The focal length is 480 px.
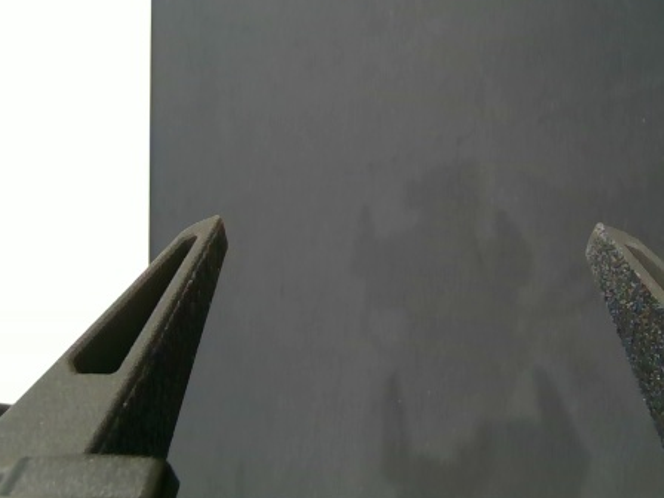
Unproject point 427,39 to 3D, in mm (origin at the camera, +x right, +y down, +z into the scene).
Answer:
(85, -186, 420)

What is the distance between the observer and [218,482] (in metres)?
0.370

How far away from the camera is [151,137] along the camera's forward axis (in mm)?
475

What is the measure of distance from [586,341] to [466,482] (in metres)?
0.125

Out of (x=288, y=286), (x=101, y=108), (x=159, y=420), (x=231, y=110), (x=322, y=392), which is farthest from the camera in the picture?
(x=101, y=108)

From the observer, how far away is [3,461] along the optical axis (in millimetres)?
66

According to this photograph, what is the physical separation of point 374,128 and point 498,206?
0.126m

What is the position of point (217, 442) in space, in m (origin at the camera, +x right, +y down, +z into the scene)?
(-0.088, 0.151, 0.380)

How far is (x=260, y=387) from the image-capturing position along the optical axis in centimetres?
38.0

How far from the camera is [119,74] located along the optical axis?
0.519 metres

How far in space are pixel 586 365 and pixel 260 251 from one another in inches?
10.38

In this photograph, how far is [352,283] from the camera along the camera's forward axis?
1.246ft

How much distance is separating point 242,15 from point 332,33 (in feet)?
0.317

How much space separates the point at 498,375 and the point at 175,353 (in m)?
0.284

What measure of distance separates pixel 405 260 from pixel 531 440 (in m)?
0.154

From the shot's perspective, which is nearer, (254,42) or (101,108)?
(254,42)

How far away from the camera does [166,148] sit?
1.533ft

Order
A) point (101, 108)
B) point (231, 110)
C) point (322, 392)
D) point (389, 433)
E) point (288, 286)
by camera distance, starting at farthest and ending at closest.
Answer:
point (101, 108), point (231, 110), point (288, 286), point (322, 392), point (389, 433)

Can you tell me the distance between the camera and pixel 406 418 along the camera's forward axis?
338mm

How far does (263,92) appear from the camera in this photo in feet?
1.471

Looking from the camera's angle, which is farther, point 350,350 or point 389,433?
point 350,350

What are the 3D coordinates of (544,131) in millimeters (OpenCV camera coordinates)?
(169, -93, 369)

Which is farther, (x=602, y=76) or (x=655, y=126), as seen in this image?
(x=602, y=76)
